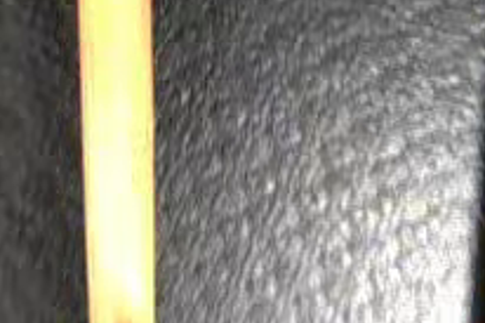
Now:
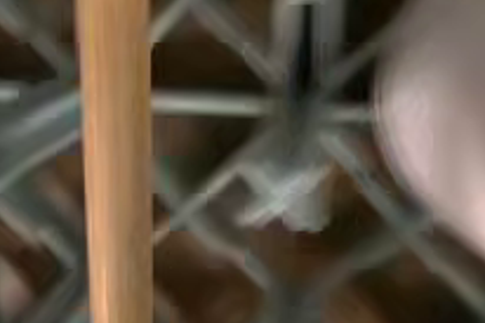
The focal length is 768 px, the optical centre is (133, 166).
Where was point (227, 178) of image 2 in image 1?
out of view
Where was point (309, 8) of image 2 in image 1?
out of view
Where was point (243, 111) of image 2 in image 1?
out of view
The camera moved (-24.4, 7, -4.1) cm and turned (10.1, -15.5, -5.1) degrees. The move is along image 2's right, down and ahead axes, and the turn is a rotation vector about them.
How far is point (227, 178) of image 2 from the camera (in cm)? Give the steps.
Same point in image 1: out of view, so can't triangulate
Estimated depth ≈ 19.4 cm
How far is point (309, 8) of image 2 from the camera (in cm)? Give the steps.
Same point in image 1: out of view, so can't triangulate
Estimated depth ≈ 17.8 cm
